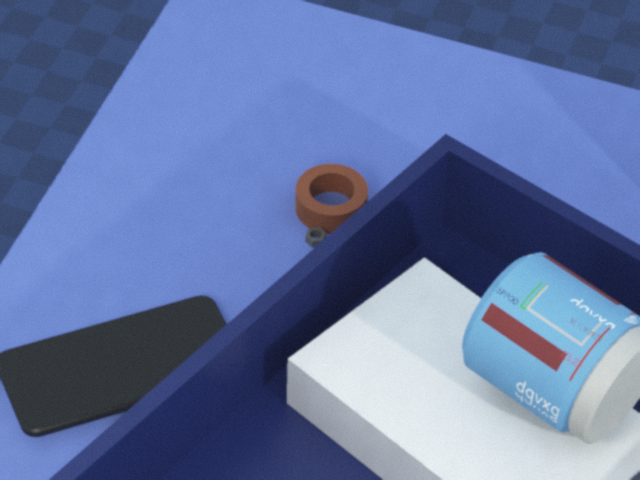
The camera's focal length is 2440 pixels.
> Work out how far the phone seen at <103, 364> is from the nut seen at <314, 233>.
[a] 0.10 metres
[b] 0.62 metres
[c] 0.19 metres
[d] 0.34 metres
[c] 0.19 metres
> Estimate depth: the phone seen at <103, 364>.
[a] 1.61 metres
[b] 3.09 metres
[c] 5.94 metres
[a] 1.61 metres
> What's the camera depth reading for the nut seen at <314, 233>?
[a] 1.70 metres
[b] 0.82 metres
[a] 1.70 metres
